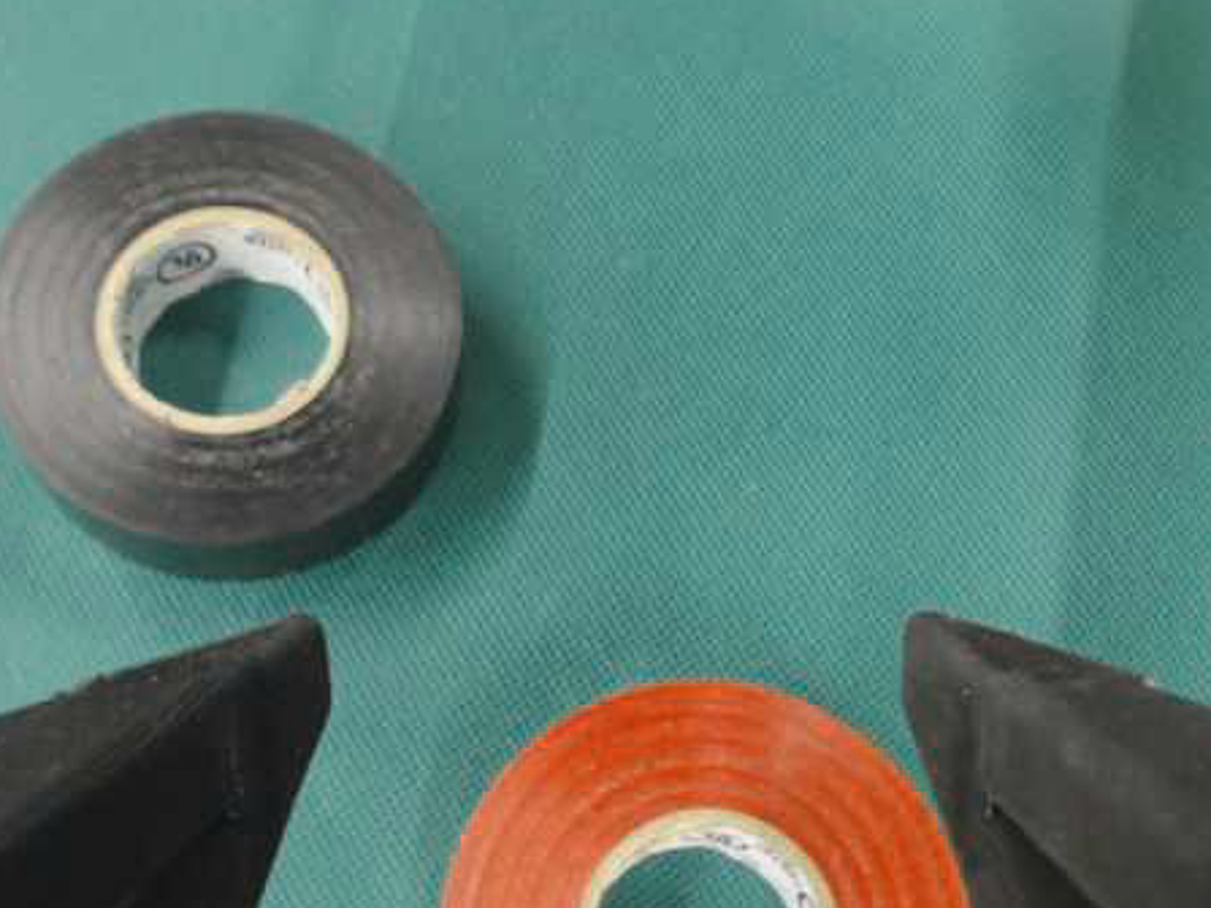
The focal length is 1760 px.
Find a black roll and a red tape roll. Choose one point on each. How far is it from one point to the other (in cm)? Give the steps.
Black roll: pixel (190, 201), depth ≈ 26.1 cm
Red tape roll: pixel (738, 771), depth ≈ 24.4 cm
Difference across the image ≈ 11.5 cm
Depth difference = 26.1 − 24.4 = 1.7 cm
Distance = √(difference across the image² + depth difference²) = √(11.5² + 1.7²) = 11.6 cm
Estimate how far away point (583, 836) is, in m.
0.24
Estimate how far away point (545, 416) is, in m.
0.28
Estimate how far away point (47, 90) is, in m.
0.28
